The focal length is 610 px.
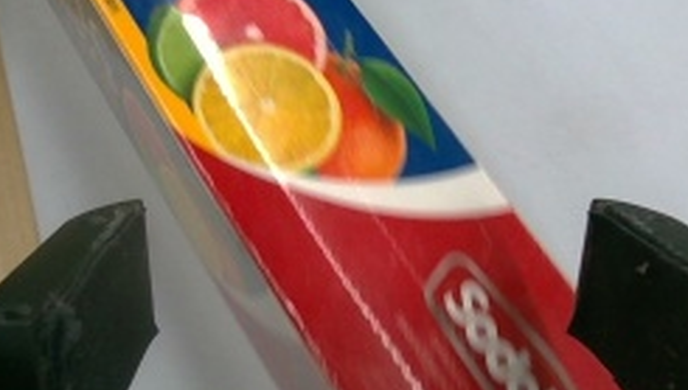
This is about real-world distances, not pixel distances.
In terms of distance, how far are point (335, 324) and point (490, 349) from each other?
2.7cm

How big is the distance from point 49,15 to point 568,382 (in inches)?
9.68

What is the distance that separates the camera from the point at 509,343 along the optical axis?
0.105 meters

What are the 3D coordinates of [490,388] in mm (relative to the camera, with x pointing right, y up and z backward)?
(24, -32, -100)

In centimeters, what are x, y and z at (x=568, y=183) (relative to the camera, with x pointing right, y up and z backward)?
(8.6, 0.4, -23.5)

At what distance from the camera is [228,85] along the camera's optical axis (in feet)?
0.406

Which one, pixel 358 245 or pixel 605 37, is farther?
pixel 605 37

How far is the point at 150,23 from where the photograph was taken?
0.130 meters

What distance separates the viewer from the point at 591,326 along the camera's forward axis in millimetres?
100

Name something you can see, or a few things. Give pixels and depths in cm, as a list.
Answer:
- box (299,119): 13.0 cm

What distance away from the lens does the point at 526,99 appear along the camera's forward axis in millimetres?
250

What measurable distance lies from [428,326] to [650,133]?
0.608 ft

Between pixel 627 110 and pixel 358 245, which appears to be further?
pixel 627 110

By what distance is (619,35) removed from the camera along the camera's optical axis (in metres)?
0.269

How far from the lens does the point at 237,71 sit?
0.412 ft

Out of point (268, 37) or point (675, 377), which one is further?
point (268, 37)

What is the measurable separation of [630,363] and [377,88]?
0.079 m

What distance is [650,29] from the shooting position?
271 mm
